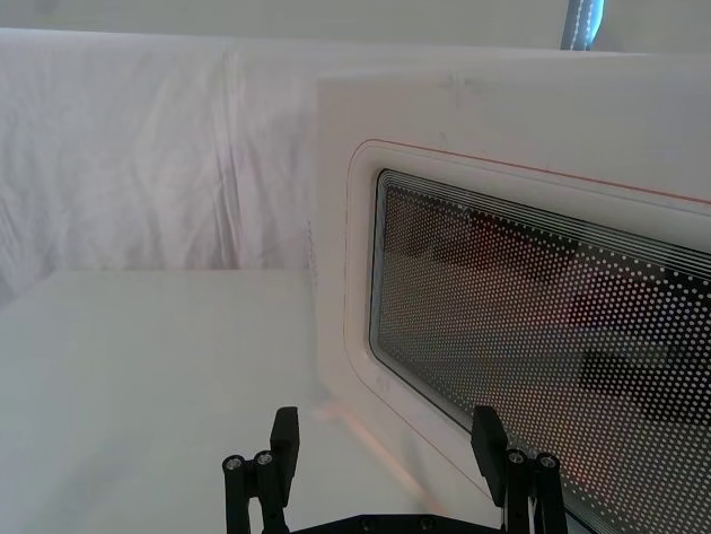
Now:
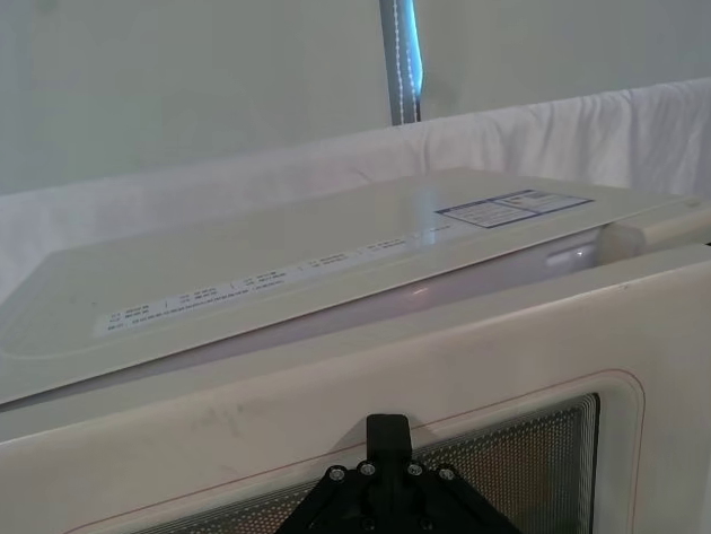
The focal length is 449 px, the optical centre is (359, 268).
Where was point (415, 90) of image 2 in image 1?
[589, 37]
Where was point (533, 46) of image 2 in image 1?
out of view
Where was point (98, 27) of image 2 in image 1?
out of view
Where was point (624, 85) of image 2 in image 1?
out of view
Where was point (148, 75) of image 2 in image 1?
out of view
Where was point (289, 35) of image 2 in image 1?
out of view
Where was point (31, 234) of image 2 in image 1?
[284, 69]
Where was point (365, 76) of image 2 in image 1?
[545, 16]
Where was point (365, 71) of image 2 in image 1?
[547, 12]
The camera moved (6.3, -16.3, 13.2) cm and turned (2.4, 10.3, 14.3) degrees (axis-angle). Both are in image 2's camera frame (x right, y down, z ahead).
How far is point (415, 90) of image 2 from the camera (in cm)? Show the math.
Same point in image 1: (589, 37)
Lens distortion: small
With the camera's turn undone = (589, 37) rotated by (-2.4, -10.3, -14.3) degrees = (437, 37)
Disparity in y = 37 − 90 = -53 px
Pixels from centre = 37 − 268 = -231 px
Depth = (focal length × move down − pixels from centre × move ahead) / disparity = (449 × (-16.3) − (-231) × 13.2) / (-53) = (-7318.7 − (-3049.2)) / (-53) = -4269.5 / (-53) = 80.6 cm
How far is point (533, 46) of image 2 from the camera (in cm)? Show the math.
Same point in image 1: out of view, so can't triangulate
Depth ≈ 87.0 cm
